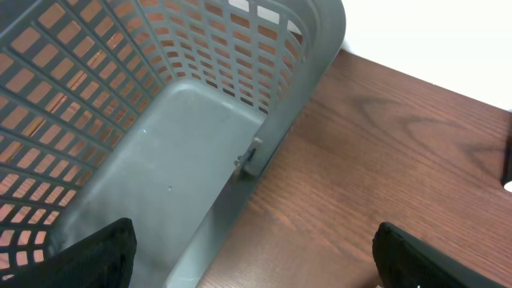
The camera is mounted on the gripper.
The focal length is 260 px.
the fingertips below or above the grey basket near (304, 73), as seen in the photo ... below
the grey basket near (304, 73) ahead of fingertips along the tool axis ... 0.11 metres
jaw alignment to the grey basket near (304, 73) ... 0.03 metres right, 0.04 metres up
